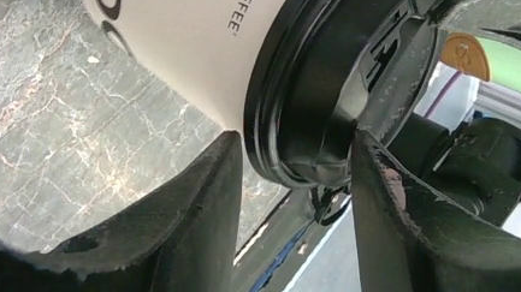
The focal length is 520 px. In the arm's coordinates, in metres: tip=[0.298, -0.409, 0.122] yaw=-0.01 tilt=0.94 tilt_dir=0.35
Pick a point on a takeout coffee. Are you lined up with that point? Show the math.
Takeout coffee: at (184, 23)
Spot straight below the gripper: (197, 87)
Gap right in the image ≈ -0.001 m
Gap up in the image ≈ 0.024 m
Image right, in the arm's axes = (cos(yaw), sin(yaw)) = (cos(-0.01), sin(-0.01)) = (1.000, -0.010)
Image up, in the arm's axes = (-sin(yaw), cos(yaw)) = (0.010, 1.000)
Move = gap right × image right + gap up × image up = -0.001 × (1.000, -0.010) + 0.024 × (0.010, 1.000) = (-0.001, 0.024) m
Goal = tip + move = (0.298, -0.409) + (-0.001, 0.024) = (0.297, -0.385) m
Distance to move = √((-0.001)² + 0.024²) = 0.024 m
Lined up (within 0.02 m)? 0.024 ≥ 0.02, so no
